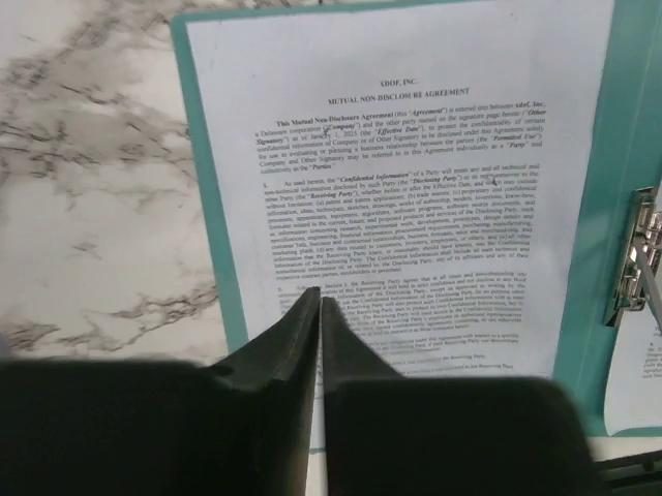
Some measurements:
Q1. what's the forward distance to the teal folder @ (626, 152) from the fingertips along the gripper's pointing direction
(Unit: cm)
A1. 11.7 cm

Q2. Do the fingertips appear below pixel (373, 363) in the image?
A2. no

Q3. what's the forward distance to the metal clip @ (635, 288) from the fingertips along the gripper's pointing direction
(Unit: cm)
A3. 7.2 cm

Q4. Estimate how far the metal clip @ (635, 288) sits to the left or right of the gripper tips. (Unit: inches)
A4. right by 8.2 in

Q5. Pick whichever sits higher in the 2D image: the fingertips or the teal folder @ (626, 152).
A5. the teal folder @ (626, 152)

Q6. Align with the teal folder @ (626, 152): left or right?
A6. right

